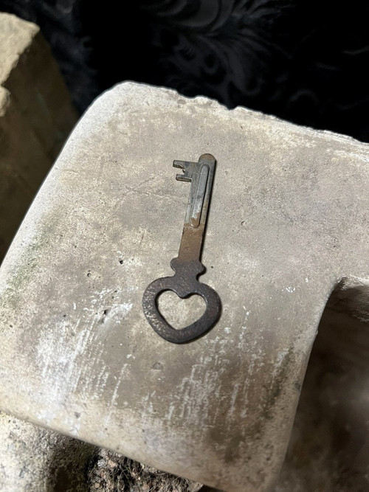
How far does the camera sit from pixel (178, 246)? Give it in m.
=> About 0.221 meters
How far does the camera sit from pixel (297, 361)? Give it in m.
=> About 0.202 meters
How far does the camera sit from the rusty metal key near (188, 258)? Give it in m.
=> About 0.215 meters
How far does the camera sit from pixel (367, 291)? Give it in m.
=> About 0.219 meters
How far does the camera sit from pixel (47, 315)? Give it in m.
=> About 0.211 meters
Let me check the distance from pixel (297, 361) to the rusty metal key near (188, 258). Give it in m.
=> About 0.050 meters
